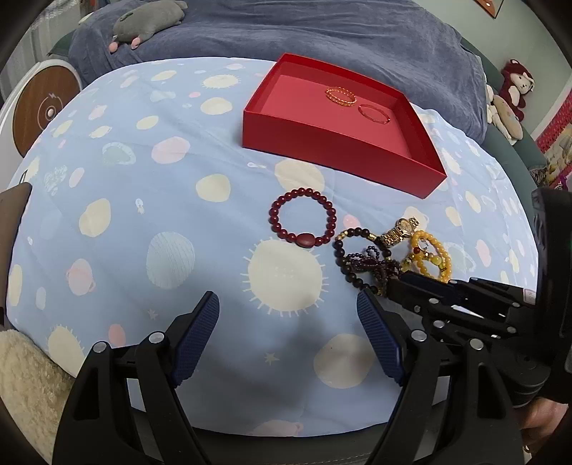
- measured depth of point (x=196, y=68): 32 cm
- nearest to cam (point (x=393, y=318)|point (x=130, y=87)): Point (x=393, y=318)
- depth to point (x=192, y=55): 60 cm
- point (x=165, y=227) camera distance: 17 cm
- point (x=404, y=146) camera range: 30 cm
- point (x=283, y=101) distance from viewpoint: 29 cm
